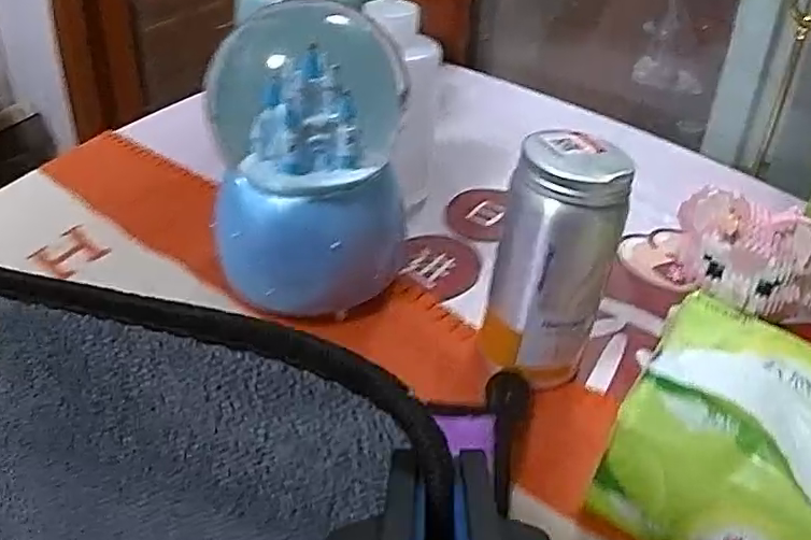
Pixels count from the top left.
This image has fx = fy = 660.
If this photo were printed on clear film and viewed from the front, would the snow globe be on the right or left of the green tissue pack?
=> left
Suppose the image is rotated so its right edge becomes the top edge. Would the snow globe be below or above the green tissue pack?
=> below
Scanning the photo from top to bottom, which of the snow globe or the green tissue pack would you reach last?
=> the green tissue pack
